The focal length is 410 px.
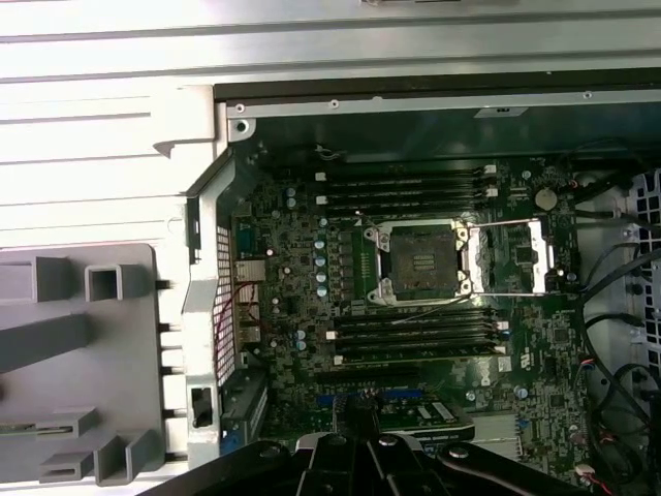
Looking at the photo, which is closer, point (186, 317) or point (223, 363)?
point (186, 317)

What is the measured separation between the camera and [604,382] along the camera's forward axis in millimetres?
367

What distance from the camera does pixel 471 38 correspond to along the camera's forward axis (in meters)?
0.388

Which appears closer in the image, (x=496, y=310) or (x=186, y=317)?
(x=186, y=317)

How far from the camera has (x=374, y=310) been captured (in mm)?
362

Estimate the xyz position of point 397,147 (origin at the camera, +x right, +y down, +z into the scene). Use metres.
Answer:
(0.053, -0.083, 0.318)

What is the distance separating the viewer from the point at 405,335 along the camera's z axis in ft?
1.182

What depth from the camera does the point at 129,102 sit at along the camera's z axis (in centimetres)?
38.2

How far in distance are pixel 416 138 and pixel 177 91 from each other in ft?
0.526

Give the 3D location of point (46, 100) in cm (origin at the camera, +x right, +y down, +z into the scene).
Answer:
(-26.6, -14.4, 38.2)

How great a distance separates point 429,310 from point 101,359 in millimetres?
300

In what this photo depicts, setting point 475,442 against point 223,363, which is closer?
point 223,363

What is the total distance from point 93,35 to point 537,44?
1.391 ft

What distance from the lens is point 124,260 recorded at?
37.5cm

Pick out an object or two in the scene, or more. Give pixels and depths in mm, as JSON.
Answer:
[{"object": "socket", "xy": [422, 259], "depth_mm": 362}]

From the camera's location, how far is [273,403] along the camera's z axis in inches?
14.09

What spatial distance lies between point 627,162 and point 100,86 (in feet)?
1.642

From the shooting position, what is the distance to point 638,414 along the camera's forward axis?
352 millimetres
